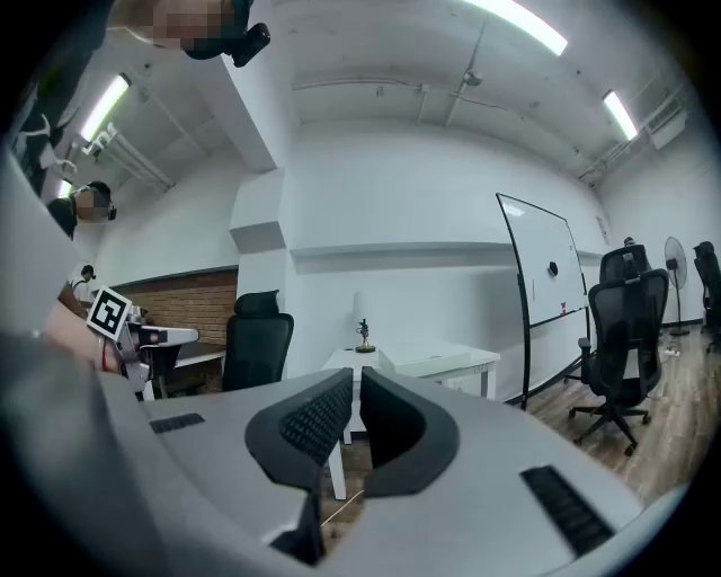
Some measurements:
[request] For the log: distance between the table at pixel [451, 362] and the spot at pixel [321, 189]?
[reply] Close to 150 cm.
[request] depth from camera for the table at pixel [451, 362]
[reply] That's 56 cm.
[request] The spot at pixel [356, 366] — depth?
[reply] It's roughly 74 cm from the lens.
